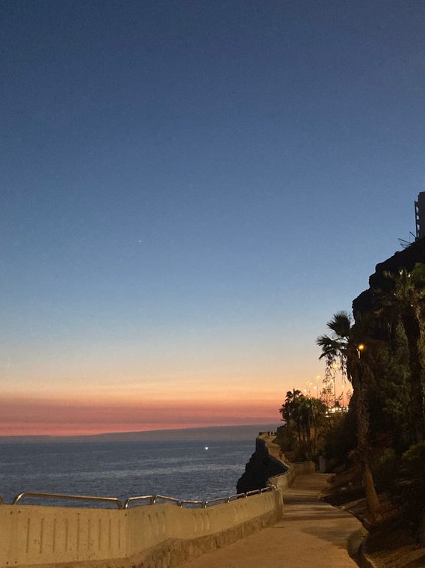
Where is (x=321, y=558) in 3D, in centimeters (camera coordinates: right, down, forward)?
(272, 683, 1654)

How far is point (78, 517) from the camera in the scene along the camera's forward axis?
406 inches

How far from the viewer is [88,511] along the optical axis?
10.6m

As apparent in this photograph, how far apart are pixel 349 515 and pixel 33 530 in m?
21.6

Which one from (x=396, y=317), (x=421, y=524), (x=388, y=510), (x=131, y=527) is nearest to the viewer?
(x=131, y=527)

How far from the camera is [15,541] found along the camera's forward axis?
29.1ft

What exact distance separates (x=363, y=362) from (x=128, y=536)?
23.7 m

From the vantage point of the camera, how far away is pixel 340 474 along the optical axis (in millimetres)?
49804

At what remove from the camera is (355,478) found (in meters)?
42.3

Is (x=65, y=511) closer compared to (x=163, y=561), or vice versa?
(x=65, y=511)

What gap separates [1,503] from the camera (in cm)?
892

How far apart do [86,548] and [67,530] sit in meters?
0.59

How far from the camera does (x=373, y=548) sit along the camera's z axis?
17312 millimetres

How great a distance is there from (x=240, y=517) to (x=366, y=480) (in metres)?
6.46

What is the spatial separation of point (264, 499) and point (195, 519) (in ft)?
28.4

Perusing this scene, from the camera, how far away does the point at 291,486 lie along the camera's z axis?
155ft

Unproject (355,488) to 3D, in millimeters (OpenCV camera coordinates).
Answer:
(8086, 11505, 37502)

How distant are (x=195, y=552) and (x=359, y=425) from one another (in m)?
14.1

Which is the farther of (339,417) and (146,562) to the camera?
(339,417)

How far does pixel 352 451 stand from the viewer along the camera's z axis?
52.4m

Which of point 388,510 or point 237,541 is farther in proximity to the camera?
point 388,510

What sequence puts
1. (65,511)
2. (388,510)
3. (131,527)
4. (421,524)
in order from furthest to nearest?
(388,510), (421,524), (131,527), (65,511)

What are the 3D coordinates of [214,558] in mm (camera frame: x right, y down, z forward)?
(56, 6675, 16260)
